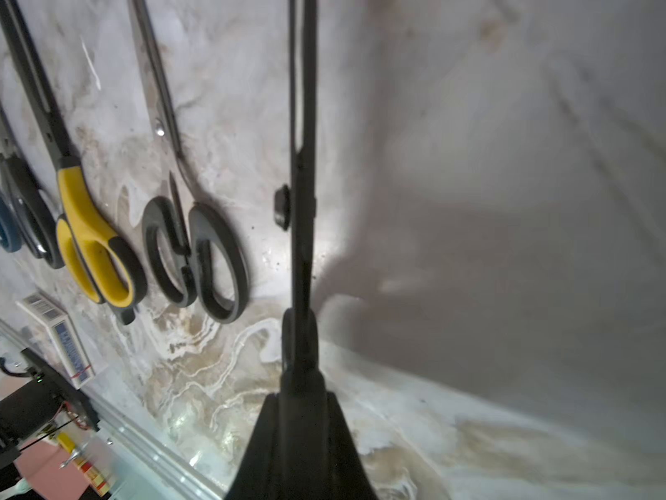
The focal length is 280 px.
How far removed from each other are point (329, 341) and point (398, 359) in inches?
1.02

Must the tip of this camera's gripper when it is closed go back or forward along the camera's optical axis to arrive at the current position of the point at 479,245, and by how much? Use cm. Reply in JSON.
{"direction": "back", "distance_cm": 2.1}

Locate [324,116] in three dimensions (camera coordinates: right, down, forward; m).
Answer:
(-0.003, -0.034, 0.075)

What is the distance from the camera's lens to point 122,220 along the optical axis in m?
0.139

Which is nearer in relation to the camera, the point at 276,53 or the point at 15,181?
the point at 276,53

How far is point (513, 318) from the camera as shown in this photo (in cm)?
7.8

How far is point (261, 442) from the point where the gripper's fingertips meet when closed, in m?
0.027

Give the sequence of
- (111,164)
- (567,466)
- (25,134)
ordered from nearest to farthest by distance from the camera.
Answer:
(567,466) < (111,164) < (25,134)

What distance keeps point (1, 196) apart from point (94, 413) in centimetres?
31.4

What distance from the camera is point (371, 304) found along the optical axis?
0.309ft

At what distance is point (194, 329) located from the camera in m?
0.152

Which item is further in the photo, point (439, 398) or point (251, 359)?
point (251, 359)

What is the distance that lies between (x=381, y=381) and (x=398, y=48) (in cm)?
9.7

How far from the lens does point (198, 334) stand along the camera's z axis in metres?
0.152

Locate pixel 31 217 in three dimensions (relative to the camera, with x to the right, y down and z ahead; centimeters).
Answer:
(-21.0, -2.1, 17.1)

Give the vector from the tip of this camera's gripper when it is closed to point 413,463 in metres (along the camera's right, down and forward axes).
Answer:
(0.042, 0.029, 0.022)

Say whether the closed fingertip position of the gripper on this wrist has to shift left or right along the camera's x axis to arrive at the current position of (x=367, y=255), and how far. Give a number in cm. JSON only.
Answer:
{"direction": "right", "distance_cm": 2.0}

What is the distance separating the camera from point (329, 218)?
0.087 meters

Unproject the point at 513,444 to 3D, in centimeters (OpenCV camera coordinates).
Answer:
(5.5, 5.6, 9.4)

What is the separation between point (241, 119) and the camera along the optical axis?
0.281ft

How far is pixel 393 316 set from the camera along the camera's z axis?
0.092 meters

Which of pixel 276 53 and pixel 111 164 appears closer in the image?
pixel 276 53

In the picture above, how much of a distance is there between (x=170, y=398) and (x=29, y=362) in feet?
1.410

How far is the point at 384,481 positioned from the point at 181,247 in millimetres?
134

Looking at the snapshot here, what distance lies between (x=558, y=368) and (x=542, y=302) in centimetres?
1.9

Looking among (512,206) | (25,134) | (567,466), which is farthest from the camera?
(25,134)

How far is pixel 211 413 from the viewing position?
18.6 cm
